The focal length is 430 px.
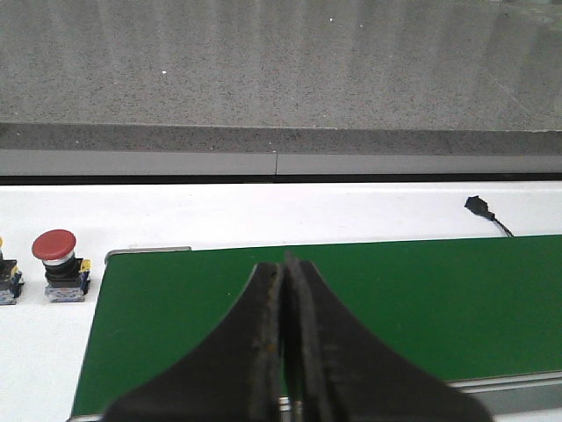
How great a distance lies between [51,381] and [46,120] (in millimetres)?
304

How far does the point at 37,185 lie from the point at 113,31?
32.6 centimetres

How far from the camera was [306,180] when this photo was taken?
0.634m

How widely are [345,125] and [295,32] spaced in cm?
33.0

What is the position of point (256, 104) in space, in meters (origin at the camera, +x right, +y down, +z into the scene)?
(-0.035, -0.122, 0.602)

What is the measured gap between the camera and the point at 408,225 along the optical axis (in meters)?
0.577

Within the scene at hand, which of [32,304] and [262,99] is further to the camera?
[262,99]

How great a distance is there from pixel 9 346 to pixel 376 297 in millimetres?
345

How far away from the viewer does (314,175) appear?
2.080ft

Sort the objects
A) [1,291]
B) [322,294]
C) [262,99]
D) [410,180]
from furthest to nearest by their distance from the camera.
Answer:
[410,180] → [262,99] → [1,291] → [322,294]

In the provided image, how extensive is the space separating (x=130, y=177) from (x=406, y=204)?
38.9 centimetres

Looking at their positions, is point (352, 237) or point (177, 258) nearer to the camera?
point (177, 258)

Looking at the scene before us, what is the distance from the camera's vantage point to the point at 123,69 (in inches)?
25.74

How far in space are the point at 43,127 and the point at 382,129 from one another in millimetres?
428

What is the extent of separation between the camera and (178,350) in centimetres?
34.3

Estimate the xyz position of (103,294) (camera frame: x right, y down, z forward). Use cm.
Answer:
(-15.6, 9.0, 37.9)

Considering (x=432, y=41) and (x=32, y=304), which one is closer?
(x=32, y=304)

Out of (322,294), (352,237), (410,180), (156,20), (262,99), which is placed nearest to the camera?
(322,294)

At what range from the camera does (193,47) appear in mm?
737

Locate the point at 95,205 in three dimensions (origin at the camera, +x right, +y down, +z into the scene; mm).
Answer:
(-242, 18, 561)

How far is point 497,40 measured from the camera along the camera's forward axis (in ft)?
2.880

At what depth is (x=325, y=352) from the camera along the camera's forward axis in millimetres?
70

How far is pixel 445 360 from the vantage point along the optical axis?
35.3cm
